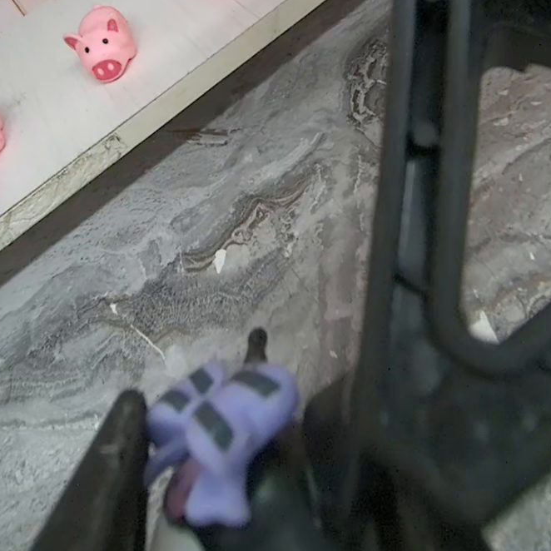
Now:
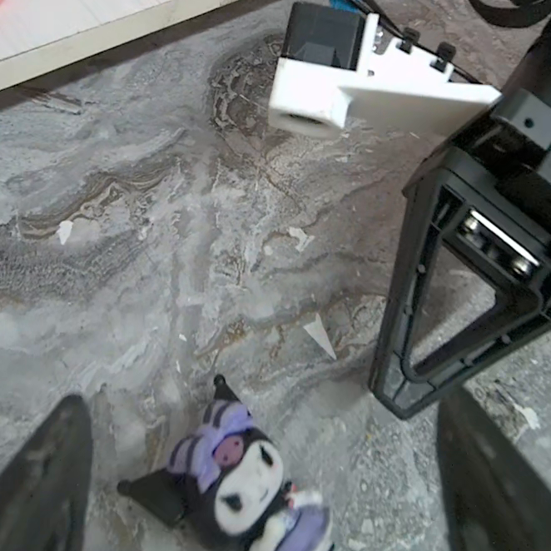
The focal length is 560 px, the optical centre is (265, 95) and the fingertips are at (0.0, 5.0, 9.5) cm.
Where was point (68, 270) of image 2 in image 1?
[224, 298]
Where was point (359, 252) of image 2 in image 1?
[531, 230]
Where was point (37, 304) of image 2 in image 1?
[200, 333]
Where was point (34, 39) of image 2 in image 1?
[153, 91]
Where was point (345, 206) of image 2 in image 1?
[510, 177]
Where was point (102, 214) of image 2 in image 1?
[251, 237]
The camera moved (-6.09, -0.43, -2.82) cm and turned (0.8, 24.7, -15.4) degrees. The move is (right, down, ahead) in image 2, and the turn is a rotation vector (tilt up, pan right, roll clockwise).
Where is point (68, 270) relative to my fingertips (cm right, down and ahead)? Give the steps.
In image 1: (224, 298)
Lens distortion: small
With the camera's turn undone = (224, 298) rotated by (-0.8, -24.7, 15.4) degrees = (-110, 283)
Parallax in x = -110 − 68 = -178 px
Pixels from centre = -110 − 265 = -375 px
Depth = (focal length × move right − pixels from centre × move ahead) / parallax = (560 × (-6.09) − (-375) × (-2.82)) / (-178) = (-3410.4 − 1057.5) / (-178) = -4467.9 / (-178) = 25.1 cm
Right of the camera ≈ -8.8 cm
Down from the camera ≈ 7.3 cm
Offset = (right, down, depth) − fingertips = (-8.8, 7.3, 25.1) − (0.0, 5.0, 9.5) = (-8.8, 2.3, 15.6) cm
Would closing now pinch that exact spot? no
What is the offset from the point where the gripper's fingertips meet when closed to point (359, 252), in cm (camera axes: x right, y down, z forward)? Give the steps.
In image 1: (531, 230)
Lens distortion: small
With the camera's turn undone = (531, 230) rotated by (-0.8, -24.7, 15.4) degrees = (234, 256)
Parallax in x = 234 − 359 = -125 px
Pixels from centre = 234 − 265 = -31 px
Depth = (focal length × move right − pixels from centre × move ahead) / parallax = (560 × (-6.09) − (-31) × (-2.82)) / (-125) = (-3410.4 − 87.42) / (-125) = -3497.82 / (-125) = 28.0 cm
Right of the camera ≈ 4.7 cm
Down from the camera ≈ 7.3 cm
Offset = (right, down, depth) − fingertips = (4.7, 7.3, 28.0) − (0.0, 5.0, 9.5) = (4.7, 2.3, 18.5) cm
Would closing now pinch that exact spot? no
